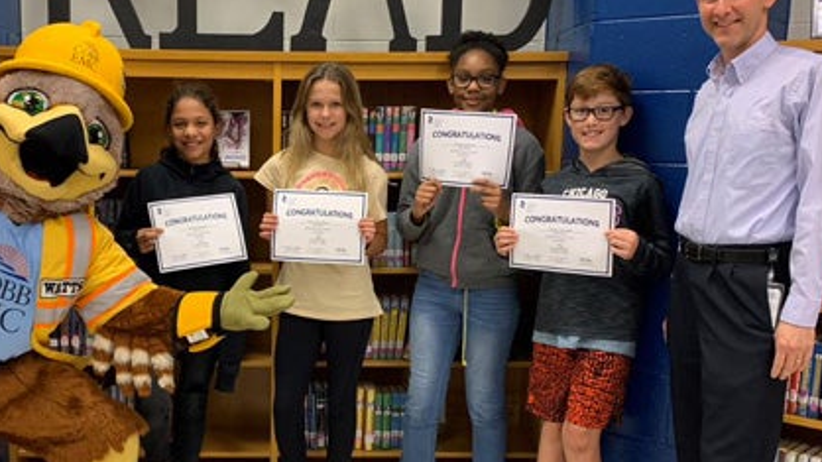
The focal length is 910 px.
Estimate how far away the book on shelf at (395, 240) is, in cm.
317.2
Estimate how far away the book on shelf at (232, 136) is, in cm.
314.5
